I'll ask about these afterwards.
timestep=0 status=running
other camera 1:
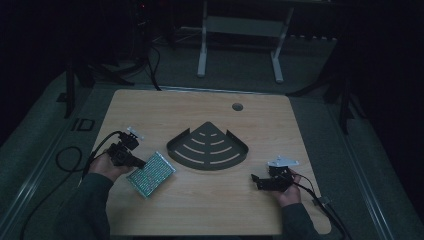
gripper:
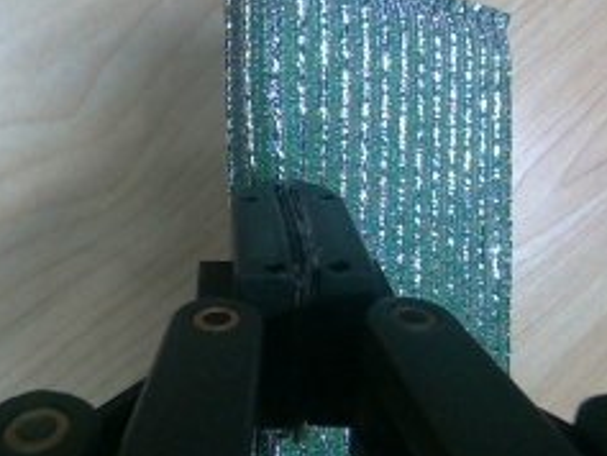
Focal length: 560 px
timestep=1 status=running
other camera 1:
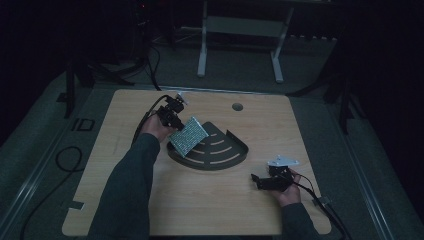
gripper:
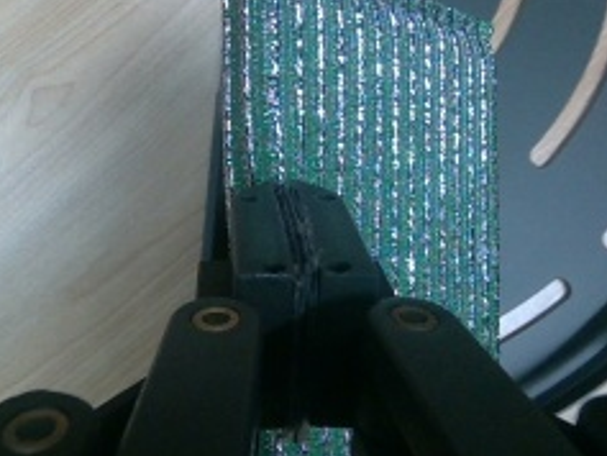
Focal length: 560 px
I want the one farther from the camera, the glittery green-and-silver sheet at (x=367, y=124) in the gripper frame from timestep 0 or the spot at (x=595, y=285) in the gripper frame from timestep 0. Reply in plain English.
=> Depth comparison of the glittery green-and-silver sheet at (x=367, y=124) in the gripper frame from timestep 0 and the spot at (x=595, y=285) in the gripper frame from timestep 0: the farther is the spot at (x=595, y=285) in the gripper frame from timestep 0.
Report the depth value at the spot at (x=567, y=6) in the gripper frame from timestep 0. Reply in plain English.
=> The spot at (x=567, y=6) in the gripper frame from timestep 0 has a depth from the camera of 20.9 centimetres.
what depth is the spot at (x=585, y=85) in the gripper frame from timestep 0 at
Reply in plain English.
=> The camera is separated from the spot at (x=585, y=85) in the gripper frame from timestep 0 by 21.1 centimetres.
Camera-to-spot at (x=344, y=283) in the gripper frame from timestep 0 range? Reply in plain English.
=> Looking through the camera, the spot at (x=344, y=283) in the gripper frame from timestep 0 is about 8.2 centimetres away.
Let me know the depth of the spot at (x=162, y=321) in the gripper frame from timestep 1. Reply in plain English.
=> The picture puts the spot at (x=162, y=321) in the gripper frame from timestep 1 at a depth of 18.7 centimetres.
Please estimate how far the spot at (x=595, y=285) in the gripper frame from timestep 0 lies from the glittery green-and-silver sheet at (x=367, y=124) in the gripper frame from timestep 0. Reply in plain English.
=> A string stretched from the spot at (x=595, y=285) in the gripper frame from timestep 0 to the glittery green-and-silver sheet at (x=367, y=124) in the gripper frame from timestep 0 would measure 12.1 centimetres.
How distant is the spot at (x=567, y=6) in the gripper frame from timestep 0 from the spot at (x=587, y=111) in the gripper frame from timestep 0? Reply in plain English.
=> The real-world distance between the spot at (x=587, y=111) in the gripper frame from timestep 0 and the spot at (x=567, y=6) in the gripper frame from timestep 0 is approximately 3.8 centimetres.
